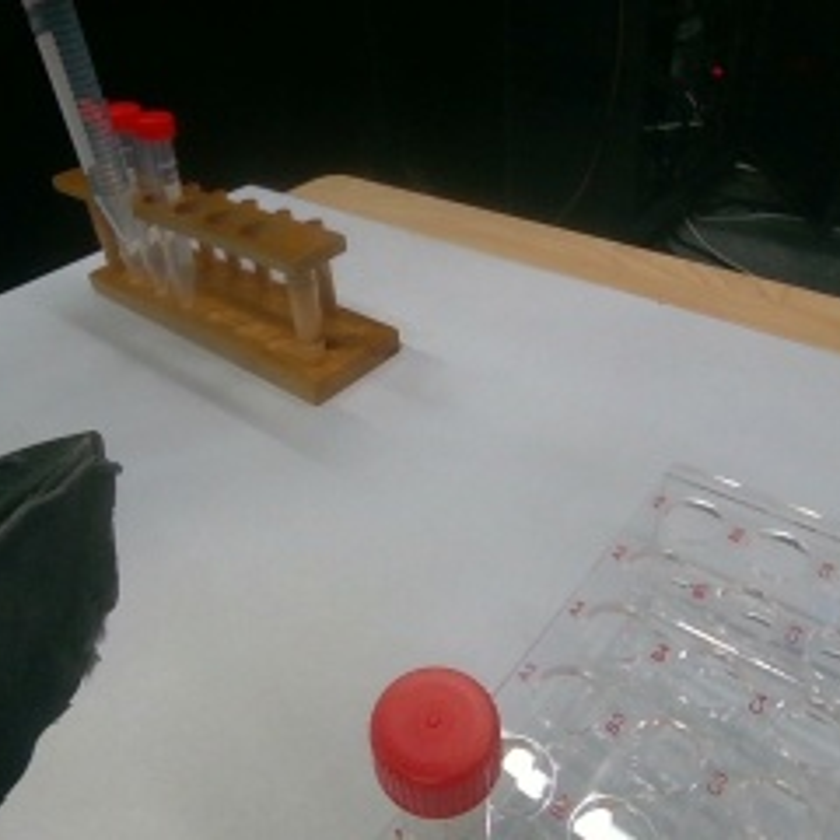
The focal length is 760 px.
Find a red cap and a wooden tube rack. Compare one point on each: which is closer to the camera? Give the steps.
Red cap: at (435, 722), depth ~ 12.0 cm
Wooden tube rack: at (264, 316), depth ~ 46.4 cm
Depths: 12.0 < 46.4
Closer: red cap
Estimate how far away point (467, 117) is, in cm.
158.7
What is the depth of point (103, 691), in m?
0.279
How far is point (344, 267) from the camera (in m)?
0.536
